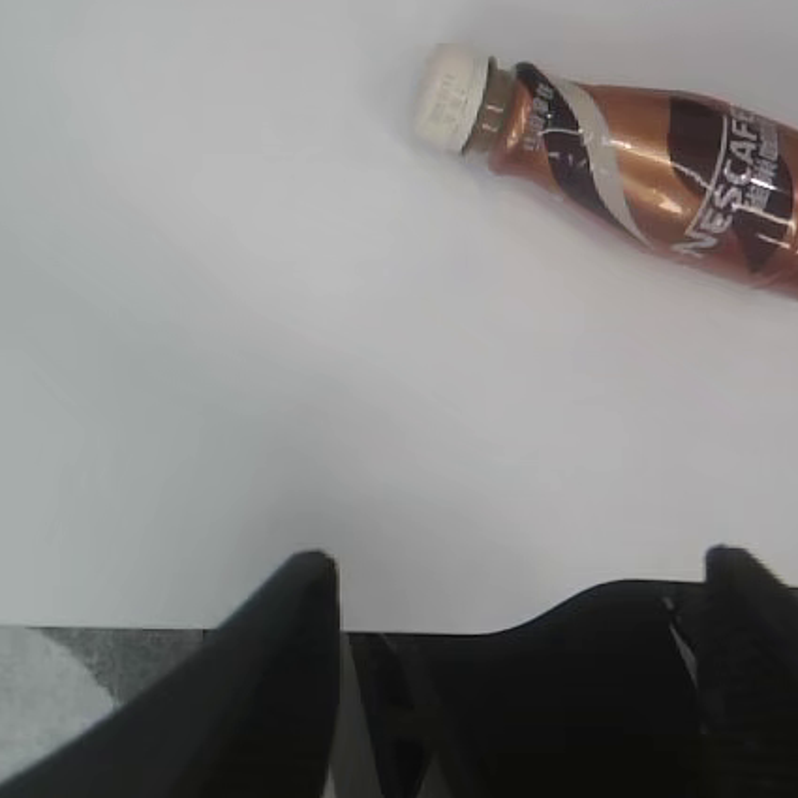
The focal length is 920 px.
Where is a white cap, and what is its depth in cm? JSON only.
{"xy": [455, 76], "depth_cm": 29.5}
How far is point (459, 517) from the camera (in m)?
0.352
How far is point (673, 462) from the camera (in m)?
0.373
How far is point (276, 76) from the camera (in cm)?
31.5
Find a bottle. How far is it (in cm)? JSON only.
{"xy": [725, 192], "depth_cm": 30.6}
